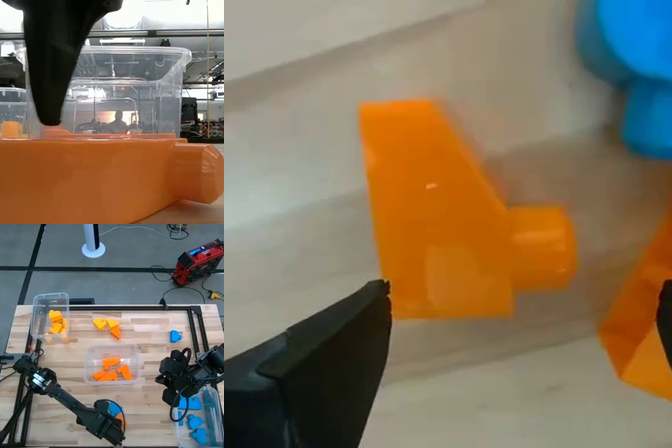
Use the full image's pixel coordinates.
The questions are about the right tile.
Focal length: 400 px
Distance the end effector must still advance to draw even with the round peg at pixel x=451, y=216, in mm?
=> 9 mm more.
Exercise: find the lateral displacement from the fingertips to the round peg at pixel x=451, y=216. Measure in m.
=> Maybe 0.021 m left.
